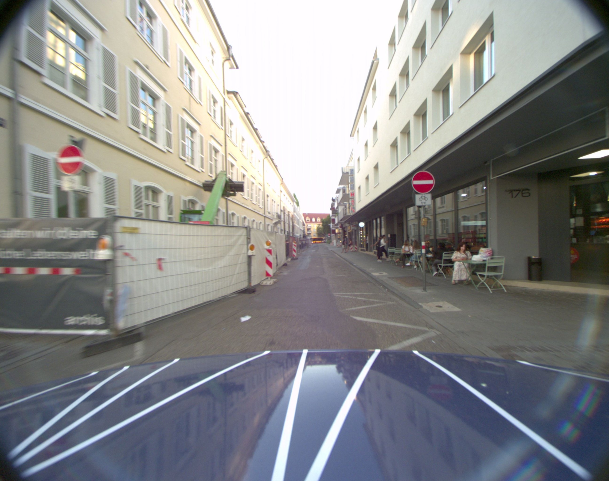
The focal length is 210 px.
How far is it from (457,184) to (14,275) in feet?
34.8

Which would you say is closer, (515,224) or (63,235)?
(63,235)

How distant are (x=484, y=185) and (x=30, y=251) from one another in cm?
970

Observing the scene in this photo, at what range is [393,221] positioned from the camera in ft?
48.8

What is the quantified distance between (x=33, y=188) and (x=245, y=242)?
16.6 feet

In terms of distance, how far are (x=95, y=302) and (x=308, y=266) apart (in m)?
10.8

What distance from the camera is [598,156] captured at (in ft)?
13.3

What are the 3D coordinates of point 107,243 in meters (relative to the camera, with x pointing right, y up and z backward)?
(-2.93, -0.01, -3.17)

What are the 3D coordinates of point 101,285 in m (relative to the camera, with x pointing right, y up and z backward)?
(-2.99, -0.62, -3.13)

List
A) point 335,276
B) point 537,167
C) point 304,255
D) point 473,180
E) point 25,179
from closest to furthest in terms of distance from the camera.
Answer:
point 537,167
point 25,179
point 473,180
point 335,276
point 304,255

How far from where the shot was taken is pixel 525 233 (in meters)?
5.58

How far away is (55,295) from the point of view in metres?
3.20

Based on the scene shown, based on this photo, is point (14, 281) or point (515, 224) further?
point (515, 224)

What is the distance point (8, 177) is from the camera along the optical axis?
185 inches

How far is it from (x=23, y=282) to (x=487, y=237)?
978 centimetres

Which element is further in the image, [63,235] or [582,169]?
[582,169]

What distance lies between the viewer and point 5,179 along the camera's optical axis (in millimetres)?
4699

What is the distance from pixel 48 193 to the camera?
5.40 m

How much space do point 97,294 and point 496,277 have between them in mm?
8507

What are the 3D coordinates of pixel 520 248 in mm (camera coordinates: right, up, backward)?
(5618, -154, -5586)

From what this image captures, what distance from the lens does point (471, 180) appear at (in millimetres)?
6568

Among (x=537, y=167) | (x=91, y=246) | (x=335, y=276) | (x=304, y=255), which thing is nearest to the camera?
(x=91, y=246)

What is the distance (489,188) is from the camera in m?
5.83
